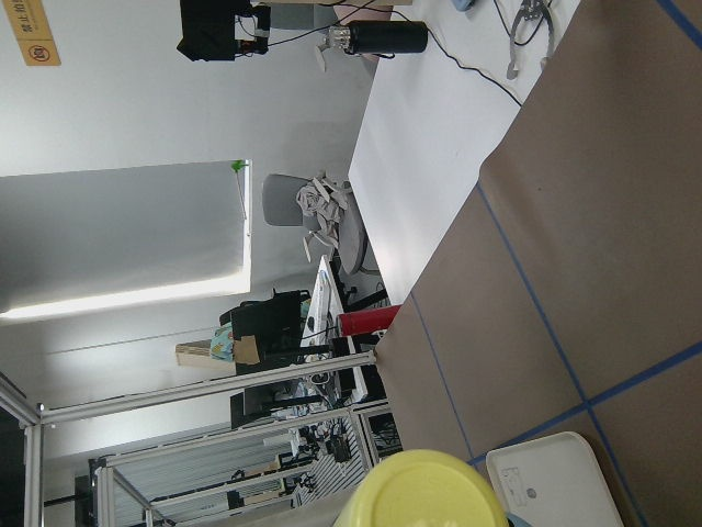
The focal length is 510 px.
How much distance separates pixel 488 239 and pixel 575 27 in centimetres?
35.7

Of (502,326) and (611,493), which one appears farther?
(502,326)

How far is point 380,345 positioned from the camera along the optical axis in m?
1.496

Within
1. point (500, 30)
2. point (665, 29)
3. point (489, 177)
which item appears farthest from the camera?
point (500, 30)

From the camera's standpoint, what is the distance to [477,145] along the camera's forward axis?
3.473 feet

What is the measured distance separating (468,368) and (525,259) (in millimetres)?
308

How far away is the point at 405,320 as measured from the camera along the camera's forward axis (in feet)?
4.234

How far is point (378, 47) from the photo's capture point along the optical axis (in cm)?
118.7

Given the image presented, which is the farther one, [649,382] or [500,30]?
[500,30]

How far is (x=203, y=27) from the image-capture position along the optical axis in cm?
116.5

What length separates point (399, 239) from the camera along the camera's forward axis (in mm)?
1511

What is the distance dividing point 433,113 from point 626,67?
672mm

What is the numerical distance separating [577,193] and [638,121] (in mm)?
125

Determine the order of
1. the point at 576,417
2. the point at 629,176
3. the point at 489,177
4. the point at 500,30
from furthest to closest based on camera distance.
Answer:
1. the point at 500,30
2. the point at 489,177
3. the point at 576,417
4. the point at 629,176

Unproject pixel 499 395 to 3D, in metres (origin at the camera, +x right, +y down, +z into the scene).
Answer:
(0.266, 0.242, 0.916)

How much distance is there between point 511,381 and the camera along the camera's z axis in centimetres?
87.1

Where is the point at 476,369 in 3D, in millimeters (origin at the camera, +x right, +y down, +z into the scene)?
(240, 208, 981)

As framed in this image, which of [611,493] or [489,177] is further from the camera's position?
[489,177]

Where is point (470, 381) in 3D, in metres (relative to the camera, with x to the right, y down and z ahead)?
(0.234, 0.238, 1.010)

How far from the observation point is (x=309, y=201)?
306.8cm

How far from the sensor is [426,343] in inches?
46.67

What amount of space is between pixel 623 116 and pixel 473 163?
505mm

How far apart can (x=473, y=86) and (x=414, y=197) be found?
392 millimetres
